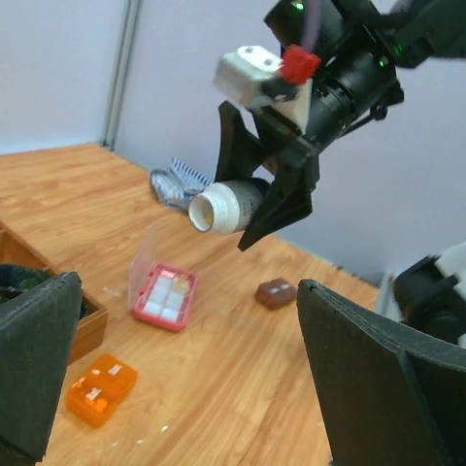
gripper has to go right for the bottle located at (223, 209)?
yes
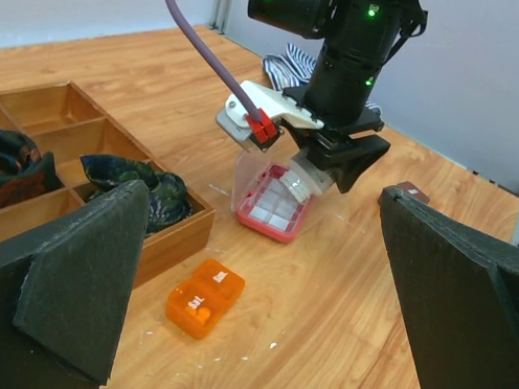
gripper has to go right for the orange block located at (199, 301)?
no
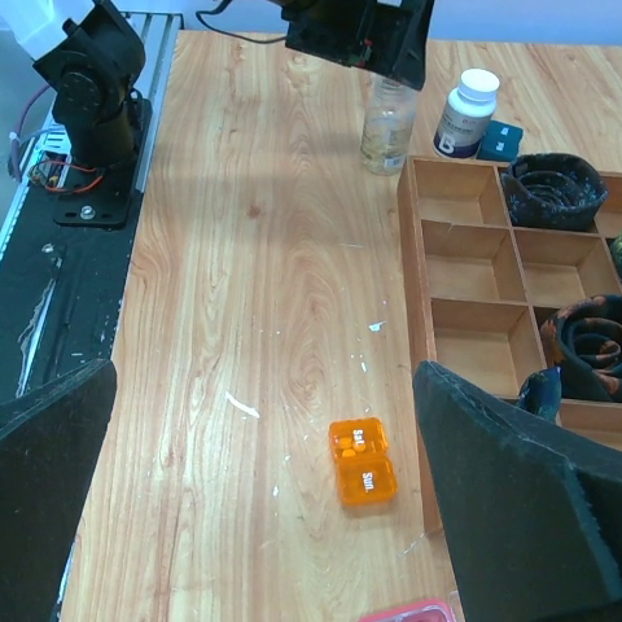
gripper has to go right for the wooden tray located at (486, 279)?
yes
